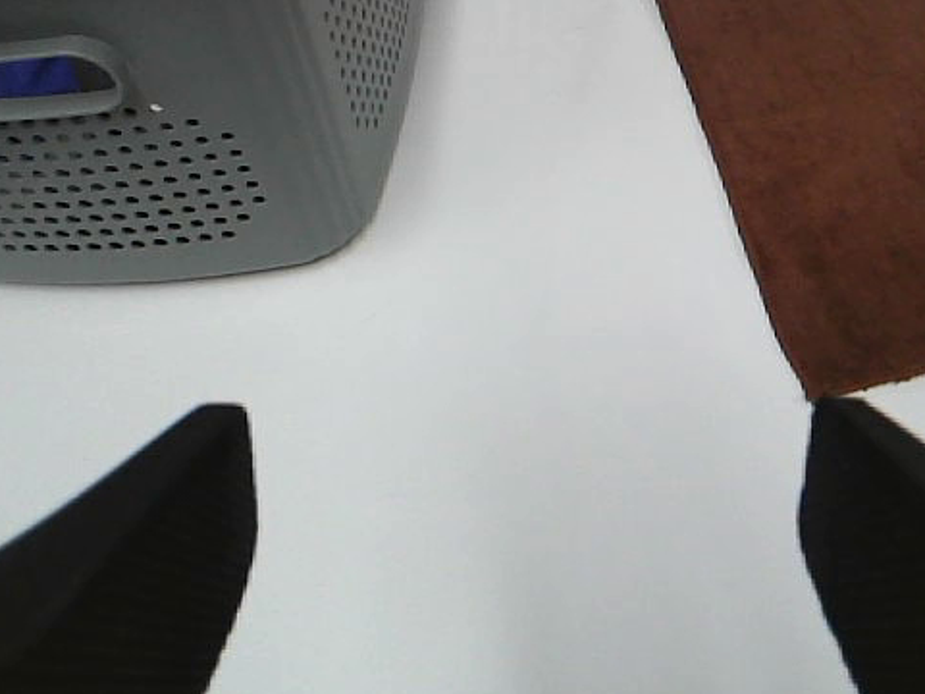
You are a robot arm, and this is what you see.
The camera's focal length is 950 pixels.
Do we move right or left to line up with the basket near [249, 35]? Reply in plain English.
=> With the gripper as reference, the basket near [249, 35] sits to the left.
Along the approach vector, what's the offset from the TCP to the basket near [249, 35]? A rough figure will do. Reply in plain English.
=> The along-axis distance from the fingertips to the basket near [249, 35] works out to 0.26m.
